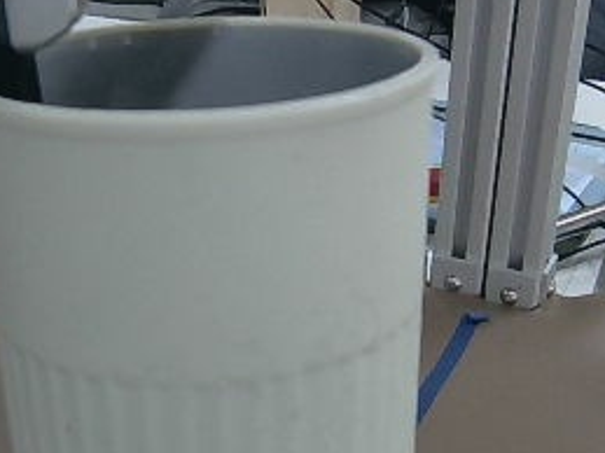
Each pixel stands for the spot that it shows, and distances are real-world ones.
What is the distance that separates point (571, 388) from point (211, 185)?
423mm

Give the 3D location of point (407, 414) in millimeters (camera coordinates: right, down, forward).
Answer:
(21, 38, 219)

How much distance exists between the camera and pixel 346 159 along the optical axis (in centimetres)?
18.4

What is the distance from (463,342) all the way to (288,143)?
1.430ft

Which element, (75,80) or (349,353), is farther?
(75,80)

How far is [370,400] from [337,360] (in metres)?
0.01

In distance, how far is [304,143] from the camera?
178 millimetres

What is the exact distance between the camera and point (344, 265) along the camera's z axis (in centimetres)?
19.0

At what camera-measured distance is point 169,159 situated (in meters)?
0.17

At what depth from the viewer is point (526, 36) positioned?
558mm

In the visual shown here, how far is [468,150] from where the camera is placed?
1.958ft

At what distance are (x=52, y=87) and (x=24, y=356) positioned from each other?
0.195 ft

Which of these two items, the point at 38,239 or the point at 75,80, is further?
the point at 75,80

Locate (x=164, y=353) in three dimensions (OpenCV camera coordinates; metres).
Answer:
(-0.024, 0.022, 0.186)

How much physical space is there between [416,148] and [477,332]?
16.50 inches

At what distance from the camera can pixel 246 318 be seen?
0.605ft

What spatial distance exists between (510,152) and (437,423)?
153 millimetres

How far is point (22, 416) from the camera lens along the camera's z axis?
207 millimetres

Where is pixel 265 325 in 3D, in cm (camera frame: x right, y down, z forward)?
(-0.6, 1.7, 18.6)

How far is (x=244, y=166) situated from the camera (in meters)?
0.17
